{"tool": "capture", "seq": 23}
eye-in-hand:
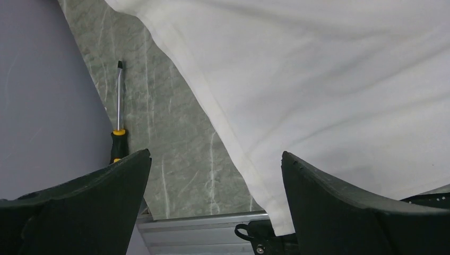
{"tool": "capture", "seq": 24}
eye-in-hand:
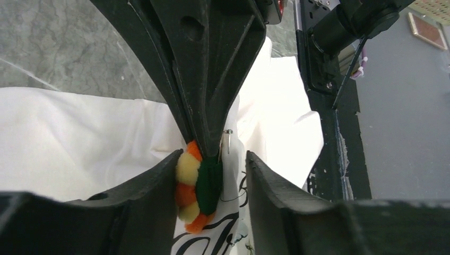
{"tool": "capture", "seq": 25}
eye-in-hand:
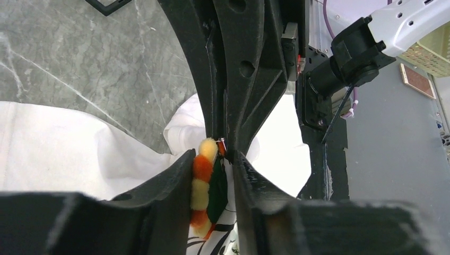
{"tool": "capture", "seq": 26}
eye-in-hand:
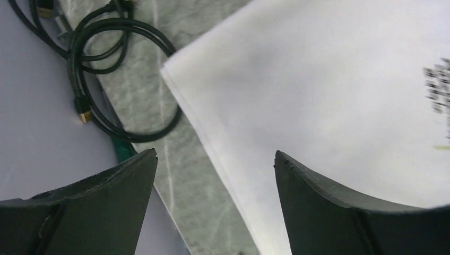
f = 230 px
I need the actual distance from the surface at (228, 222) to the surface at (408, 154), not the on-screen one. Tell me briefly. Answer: Roughly 8.6 in.
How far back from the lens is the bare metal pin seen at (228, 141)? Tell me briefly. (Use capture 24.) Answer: That's 5.6 in.
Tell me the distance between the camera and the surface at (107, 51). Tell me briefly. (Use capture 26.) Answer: 10.0 in or so.
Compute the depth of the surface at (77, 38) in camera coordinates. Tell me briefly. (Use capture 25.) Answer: About 12.0 in from the camera.
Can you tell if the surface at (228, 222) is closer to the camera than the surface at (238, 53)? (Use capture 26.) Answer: no
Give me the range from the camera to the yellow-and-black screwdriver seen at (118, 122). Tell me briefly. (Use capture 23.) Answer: Roughly 13.1 in.
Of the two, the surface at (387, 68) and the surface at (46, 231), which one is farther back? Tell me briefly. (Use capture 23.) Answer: Farther: the surface at (387, 68)
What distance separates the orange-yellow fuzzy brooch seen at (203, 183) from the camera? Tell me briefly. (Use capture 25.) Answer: Roughly 5.1 in.
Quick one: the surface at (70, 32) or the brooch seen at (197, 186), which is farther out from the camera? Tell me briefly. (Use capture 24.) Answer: The surface at (70, 32) is the more distant one.
